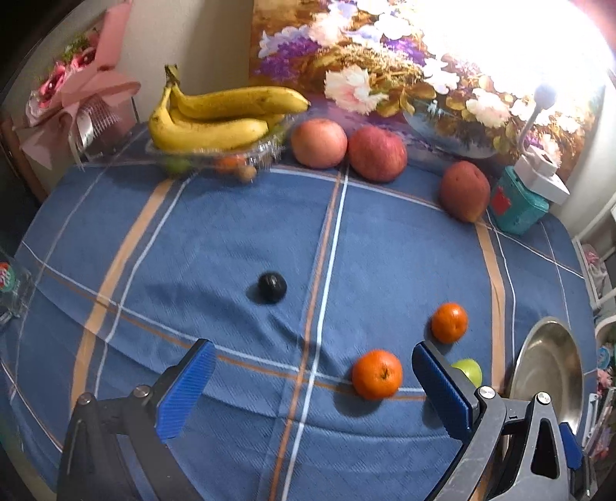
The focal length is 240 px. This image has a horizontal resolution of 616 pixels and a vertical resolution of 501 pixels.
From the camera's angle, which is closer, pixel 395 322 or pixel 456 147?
pixel 395 322

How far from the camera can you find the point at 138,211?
23.8 centimetres

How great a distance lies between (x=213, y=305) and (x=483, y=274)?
0.297 metres

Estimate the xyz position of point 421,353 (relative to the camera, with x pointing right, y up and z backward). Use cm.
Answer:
(5.0, -3.7, -9.4)

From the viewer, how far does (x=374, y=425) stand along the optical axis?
0.159m

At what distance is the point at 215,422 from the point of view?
14.9 cm

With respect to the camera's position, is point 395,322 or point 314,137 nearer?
point 395,322

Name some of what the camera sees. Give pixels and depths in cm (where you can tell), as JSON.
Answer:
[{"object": "teal box", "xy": [518, 208]}, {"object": "pink bouquet", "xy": [77, 93]}, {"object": "small dark fruit", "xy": [272, 287], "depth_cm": 19.1}]

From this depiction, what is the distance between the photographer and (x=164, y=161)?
0.241 m

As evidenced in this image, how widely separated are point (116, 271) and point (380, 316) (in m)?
0.282

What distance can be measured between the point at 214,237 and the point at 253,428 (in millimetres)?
183

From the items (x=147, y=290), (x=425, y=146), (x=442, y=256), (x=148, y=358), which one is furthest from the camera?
(x=425, y=146)

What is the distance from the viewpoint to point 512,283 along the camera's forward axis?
22.6cm

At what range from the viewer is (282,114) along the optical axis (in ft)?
0.759

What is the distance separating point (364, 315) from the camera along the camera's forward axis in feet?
0.667

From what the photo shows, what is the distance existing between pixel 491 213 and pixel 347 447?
0.385m

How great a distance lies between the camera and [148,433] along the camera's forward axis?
0.043 m

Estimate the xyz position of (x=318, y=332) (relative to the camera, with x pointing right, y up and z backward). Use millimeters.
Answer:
(5, -51, -193)
